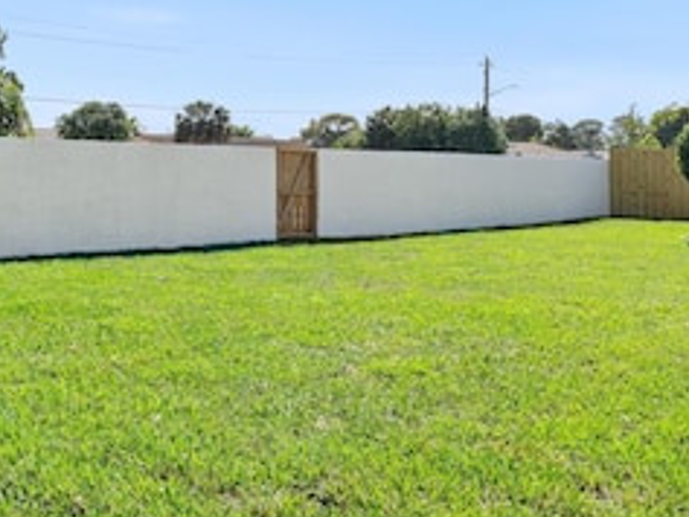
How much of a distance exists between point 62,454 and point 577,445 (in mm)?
2161

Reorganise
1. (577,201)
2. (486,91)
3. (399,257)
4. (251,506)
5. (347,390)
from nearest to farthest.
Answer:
(251,506) → (347,390) → (399,257) → (577,201) → (486,91)

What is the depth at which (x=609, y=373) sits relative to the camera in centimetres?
503

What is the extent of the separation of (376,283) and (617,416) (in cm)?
480

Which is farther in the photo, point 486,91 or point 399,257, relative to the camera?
point 486,91

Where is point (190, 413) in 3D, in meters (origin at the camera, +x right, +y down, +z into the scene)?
(-0.75, 0.73, 4.10)

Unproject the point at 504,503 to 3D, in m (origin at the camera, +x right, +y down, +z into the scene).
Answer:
(0.56, 0.86, 3.13)

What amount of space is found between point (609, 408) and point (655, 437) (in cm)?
45

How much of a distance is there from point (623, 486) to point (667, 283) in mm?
6077

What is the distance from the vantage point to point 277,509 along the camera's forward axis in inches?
120

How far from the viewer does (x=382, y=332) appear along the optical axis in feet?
20.2

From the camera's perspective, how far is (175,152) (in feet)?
41.9

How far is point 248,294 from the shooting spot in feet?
25.9

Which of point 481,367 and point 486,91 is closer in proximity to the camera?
point 481,367

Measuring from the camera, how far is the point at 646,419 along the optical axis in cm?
414

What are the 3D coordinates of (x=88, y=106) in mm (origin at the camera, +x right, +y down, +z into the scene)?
(-12101, -7235, 38511)

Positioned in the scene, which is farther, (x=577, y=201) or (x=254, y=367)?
(x=577, y=201)

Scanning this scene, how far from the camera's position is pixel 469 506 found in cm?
310

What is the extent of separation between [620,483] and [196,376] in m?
2.39

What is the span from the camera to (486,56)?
39.2 metres

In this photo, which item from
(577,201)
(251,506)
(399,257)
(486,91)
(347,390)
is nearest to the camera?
(251,506)

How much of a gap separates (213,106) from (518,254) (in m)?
35.0

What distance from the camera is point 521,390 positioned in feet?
15.2
